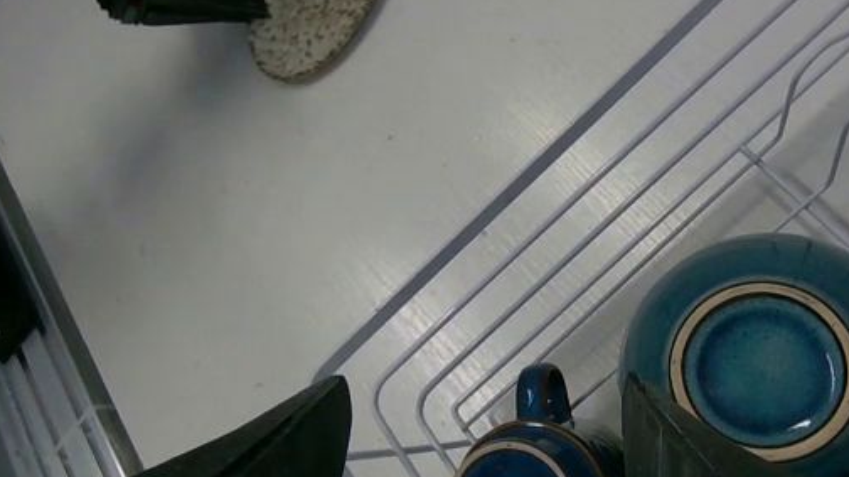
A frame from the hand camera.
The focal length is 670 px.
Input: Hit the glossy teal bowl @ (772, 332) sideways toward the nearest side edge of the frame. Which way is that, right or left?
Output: right
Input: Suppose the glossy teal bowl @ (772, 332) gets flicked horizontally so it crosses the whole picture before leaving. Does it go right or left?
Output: left
